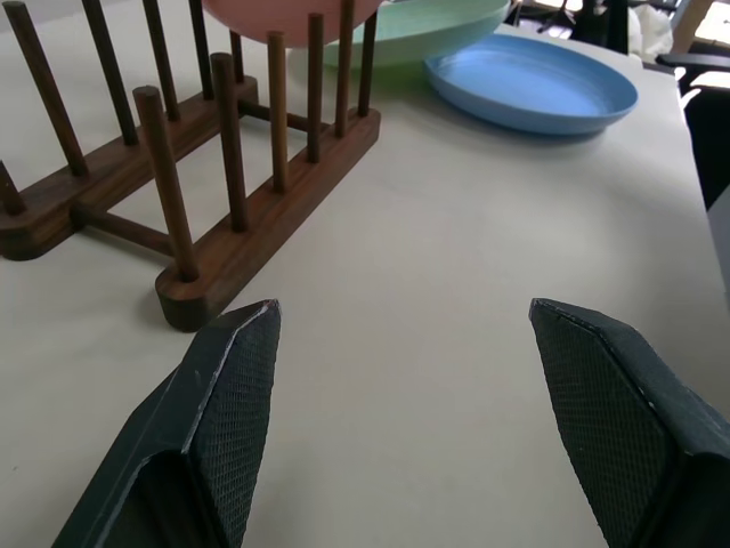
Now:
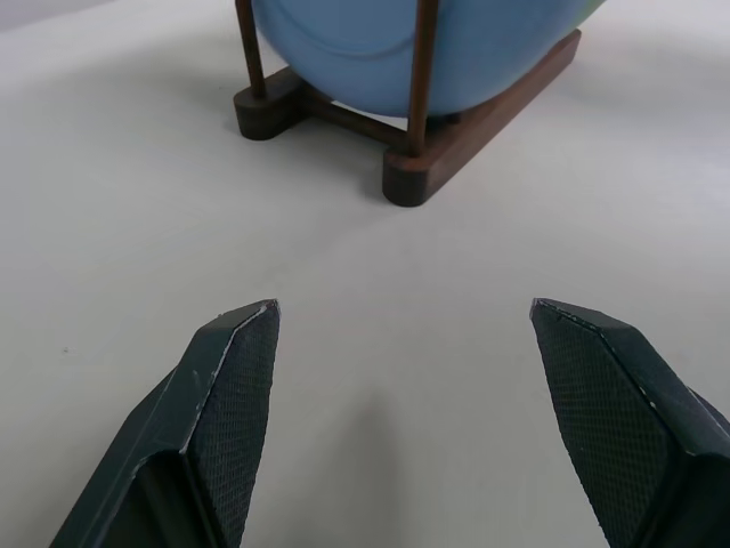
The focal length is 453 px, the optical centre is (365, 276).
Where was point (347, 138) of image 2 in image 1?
[133, 248]
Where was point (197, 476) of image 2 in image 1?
on the gripper
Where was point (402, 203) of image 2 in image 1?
[184, 328]
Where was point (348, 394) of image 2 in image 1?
out of view
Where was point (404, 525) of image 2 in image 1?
out of view
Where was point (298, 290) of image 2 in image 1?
[43, 467]
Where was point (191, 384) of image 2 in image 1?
on the gripper
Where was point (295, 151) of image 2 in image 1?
[68, 270]
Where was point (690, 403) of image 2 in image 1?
on the gripper
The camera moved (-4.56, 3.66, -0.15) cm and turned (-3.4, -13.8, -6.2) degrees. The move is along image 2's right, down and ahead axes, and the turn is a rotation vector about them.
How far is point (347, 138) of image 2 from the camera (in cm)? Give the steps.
Match in image 1: (133, 248)
Lens distortion: small
Corrected for the turn = (133, 248) rotated by (3.4, 13.8, 6.2) degrees = (262, 207)
Disparity in x = 262 - 347 = -85 px
Pixels from centre = 262 - 365 = -103 px
Depth = (focal length · move right - pixels from centre · move ahead) / disparity = (453 · (-4.56) - (-103) · (-0.15)) / (-85) = (-2065.68 - 15.45) / (-85) = -2081.13 / (-85) = 24.5 cm
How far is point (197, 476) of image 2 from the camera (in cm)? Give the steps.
Match in image 1: it moves with the camera, so can't triangulate
Estimated depth ≈ 6.0 cm
